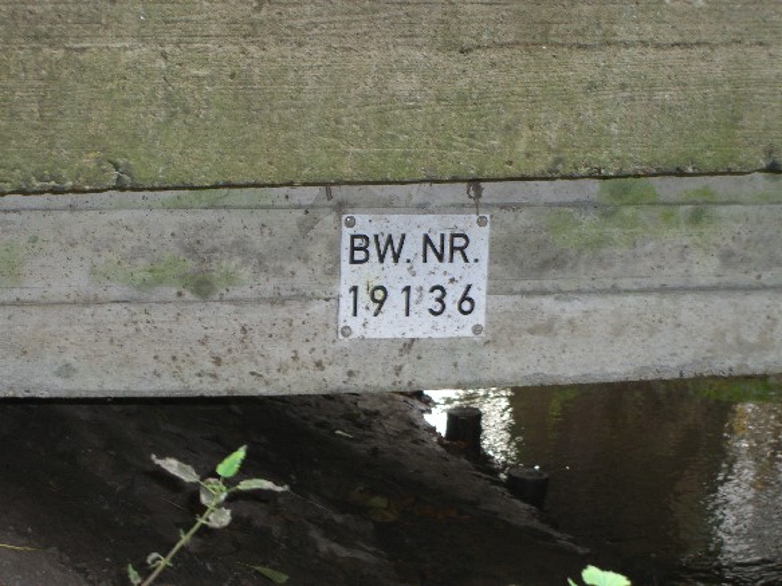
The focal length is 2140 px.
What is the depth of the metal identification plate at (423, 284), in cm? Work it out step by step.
Opposite edges: (339, 276), (488, 276)
Actual size ≈ 20.5 cm
Size in pixels = 488 - 339 = 149 px
Depth = focal length · actual size / size in pixels = 2140 · 20.5 / 149 = 294.4 cm
